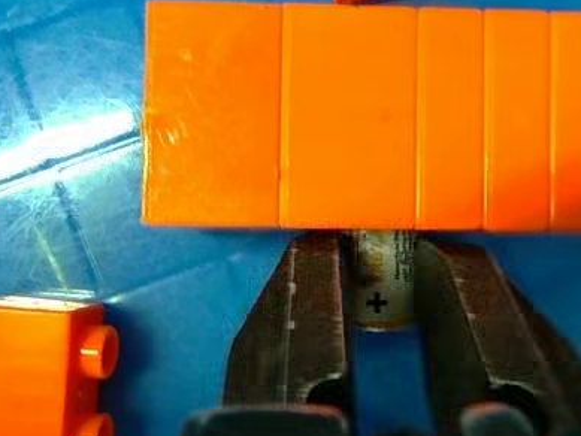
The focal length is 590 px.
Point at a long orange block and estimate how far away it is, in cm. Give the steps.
Pixel: (496, 121)
Edges: (481, 228), (483, 13)
Apparent size = √((483 − 481)² + (228 − 13)²) = 215 px
Actual size ≈ 3.0 cm
Distance from the camera = focal length × actual size ÷ apparent size = 590 × 3.0 ÷ 215 = 8.2 cm
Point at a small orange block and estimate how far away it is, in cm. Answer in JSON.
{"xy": [29, 432], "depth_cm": 8.9}
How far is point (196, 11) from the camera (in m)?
0.081
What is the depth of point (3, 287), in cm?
10.6
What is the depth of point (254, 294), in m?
0.106
